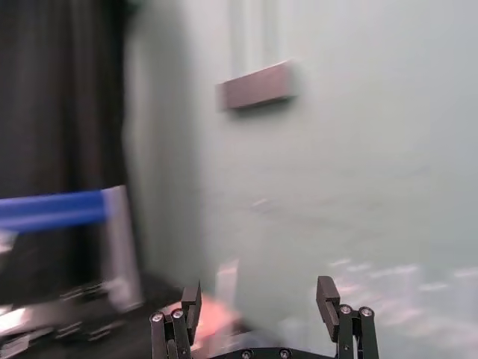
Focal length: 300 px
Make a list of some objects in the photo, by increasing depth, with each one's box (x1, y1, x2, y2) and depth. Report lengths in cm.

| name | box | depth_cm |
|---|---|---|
| orange object | [164, 294, 240, 359] | 53.6 |
| blue and white frame | [0, 185, 143, 312] | 67.7 |
| brown rectangular block | [221, 61, 293, 109] | 77.9 |
| black curtain | [0, 0, 127, 304] | 105.0 |

